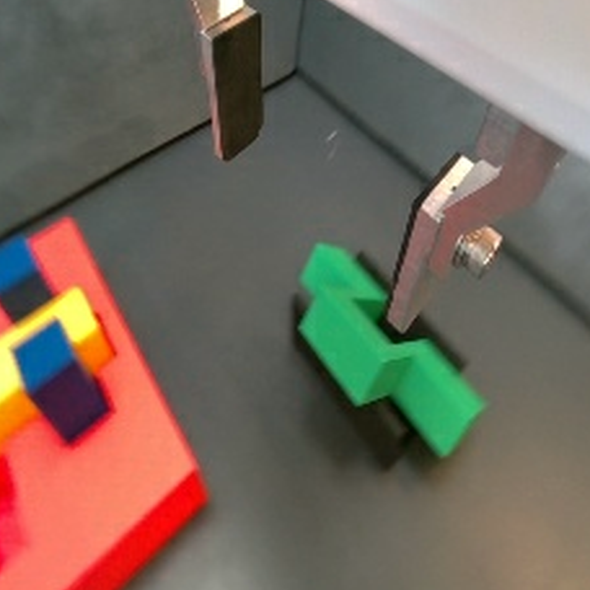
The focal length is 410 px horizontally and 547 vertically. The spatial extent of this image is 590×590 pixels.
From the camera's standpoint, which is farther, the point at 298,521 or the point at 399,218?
the point at 399,218

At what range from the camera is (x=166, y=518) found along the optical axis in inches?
10.71

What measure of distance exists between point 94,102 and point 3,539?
1.156 feet

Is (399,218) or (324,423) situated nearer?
(324,423)

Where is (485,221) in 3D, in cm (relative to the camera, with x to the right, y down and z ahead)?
(4.7, -1.4, 10.1)

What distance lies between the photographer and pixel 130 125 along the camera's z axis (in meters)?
0.484

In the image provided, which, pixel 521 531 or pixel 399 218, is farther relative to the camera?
pixel 399 218

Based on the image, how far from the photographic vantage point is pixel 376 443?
12.37 inches

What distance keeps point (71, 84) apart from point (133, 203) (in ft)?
0.400

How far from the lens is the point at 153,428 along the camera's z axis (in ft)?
0.908

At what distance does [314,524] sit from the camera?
0.300 m

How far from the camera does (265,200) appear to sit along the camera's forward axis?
46.7cm

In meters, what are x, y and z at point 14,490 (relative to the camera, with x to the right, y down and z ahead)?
(-0.207, 0.108, 0.292)

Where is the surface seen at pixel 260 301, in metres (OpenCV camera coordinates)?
(-0.034, 0.005, 0.398)

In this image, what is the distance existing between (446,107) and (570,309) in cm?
21.1

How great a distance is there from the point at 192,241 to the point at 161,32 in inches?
8.60

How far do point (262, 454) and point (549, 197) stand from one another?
0.340 m

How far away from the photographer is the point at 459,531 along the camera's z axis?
299 millimetres

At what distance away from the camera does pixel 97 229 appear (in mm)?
443

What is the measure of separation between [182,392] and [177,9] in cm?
37.2

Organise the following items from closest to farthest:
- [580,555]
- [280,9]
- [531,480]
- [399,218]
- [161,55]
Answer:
[580,555] → [531,480] → [399,218] → [161,55] → [280,9]

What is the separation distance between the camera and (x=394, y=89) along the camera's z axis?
50.7cm

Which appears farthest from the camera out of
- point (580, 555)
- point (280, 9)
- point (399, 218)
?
point (280, 9)
